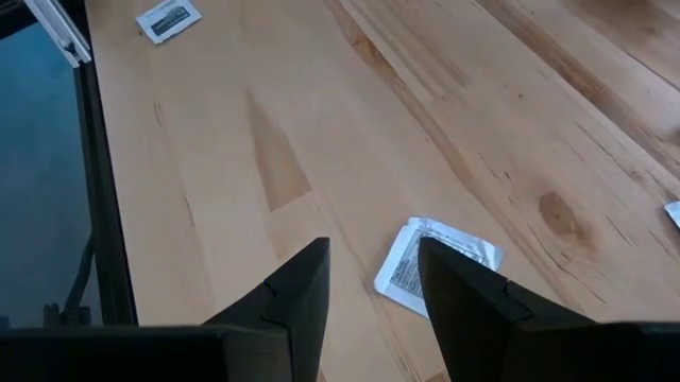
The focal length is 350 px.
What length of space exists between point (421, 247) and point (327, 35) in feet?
0.769

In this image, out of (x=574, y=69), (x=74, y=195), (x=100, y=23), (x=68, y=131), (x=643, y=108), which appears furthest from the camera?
(x=100, y=23)

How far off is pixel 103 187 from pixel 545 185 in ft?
0.997

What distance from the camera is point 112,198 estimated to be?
25.1cm

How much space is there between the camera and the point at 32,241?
24.8 cm

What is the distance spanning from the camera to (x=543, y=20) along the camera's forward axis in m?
0.247

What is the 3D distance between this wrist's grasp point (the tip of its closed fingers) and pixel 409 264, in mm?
88

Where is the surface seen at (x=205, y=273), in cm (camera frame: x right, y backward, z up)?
(-8.7, -21.3, -5.1)

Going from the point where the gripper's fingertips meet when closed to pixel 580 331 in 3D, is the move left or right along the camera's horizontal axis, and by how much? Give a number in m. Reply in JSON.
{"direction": "right", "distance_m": 0.019}

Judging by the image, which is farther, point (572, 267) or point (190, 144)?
point (190, 144)

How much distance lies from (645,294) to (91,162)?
36.9 cm

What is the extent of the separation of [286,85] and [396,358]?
20.4 cm

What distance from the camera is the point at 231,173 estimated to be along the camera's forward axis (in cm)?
24.1

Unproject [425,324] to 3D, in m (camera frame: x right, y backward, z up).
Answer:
(0.041, -0.178, -0.069)

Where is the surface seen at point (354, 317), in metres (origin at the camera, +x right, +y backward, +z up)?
(0.004, -0.186, -0.069)

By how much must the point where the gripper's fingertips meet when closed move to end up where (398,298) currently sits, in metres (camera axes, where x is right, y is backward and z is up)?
(0.018, -0.076, -0.039)

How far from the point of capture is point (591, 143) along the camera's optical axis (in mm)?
202

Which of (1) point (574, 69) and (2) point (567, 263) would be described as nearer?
(2) point (567, 263)

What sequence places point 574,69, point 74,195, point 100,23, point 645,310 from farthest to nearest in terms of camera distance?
1. point 100,23
2. point 74,195
3. point 574,69
4. point 645,310

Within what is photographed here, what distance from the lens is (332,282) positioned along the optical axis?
7.73 inches

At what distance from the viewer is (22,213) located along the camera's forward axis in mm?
261

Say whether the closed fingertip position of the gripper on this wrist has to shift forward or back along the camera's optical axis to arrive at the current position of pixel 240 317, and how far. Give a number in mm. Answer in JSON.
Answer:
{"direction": "back", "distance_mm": 50}

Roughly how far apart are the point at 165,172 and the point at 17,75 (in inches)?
9.04

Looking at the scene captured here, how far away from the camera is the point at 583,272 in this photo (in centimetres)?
17.4

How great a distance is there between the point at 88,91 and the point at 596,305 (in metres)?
0.408

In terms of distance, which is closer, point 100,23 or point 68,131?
point 68,131

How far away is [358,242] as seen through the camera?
8.03 inches
